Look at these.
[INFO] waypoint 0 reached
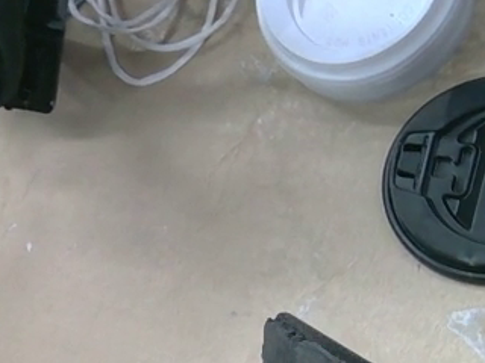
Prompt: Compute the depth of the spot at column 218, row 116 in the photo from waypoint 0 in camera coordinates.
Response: 37.6 centimetres

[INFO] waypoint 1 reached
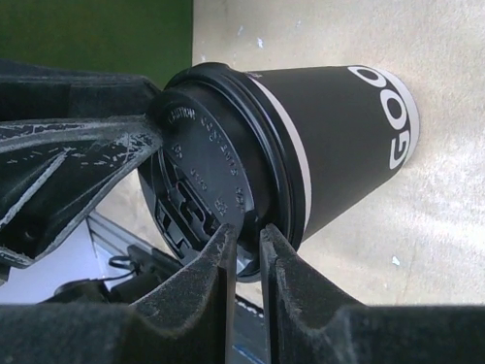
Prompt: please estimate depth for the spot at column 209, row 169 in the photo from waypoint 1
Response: 15.1 centimetres

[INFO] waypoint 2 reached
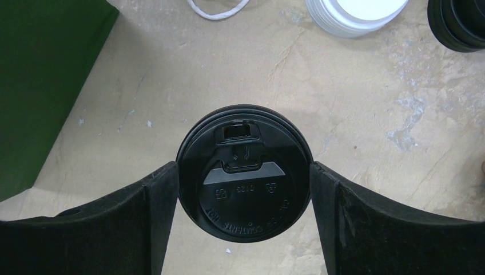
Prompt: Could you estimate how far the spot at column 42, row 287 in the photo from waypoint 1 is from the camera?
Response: 71.7 centimetres

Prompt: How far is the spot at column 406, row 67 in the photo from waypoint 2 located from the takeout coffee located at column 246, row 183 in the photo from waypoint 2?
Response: 22.4 centimetres

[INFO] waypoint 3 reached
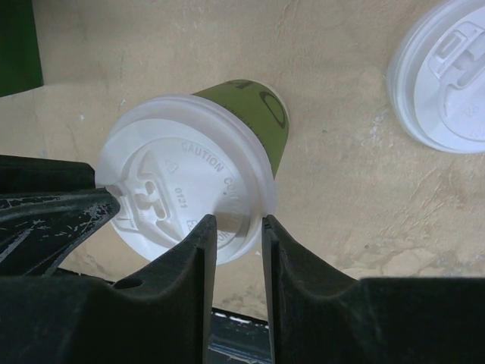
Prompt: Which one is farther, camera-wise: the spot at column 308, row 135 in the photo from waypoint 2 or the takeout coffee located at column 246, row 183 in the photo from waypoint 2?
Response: the spot at column 308, row 135 in the photo from waypoint 2

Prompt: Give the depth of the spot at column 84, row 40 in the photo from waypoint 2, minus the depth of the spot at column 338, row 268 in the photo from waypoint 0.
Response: -11.1 centimetres

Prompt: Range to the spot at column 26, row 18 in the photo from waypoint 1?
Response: 25.3 centimetres

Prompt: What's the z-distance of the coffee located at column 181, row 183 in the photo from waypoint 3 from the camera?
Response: 15.0 centimetres

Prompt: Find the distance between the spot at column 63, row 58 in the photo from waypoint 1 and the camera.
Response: 27.8 centimetres

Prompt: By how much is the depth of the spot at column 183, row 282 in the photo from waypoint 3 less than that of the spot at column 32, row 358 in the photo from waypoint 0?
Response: 32.1 centimetres

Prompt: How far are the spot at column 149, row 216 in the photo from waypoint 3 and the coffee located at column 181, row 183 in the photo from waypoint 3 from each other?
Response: 2.8 centimetres

